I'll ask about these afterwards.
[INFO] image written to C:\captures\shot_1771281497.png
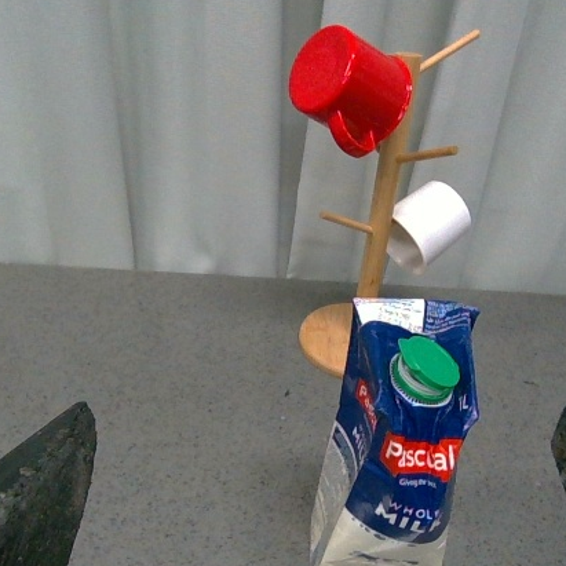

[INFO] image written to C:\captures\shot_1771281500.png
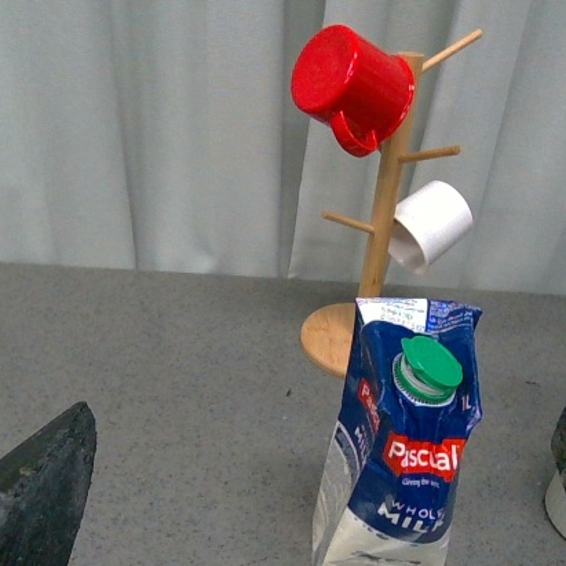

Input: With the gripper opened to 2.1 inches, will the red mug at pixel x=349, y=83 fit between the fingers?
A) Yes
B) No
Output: B
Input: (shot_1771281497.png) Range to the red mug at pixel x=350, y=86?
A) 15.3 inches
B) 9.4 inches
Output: A
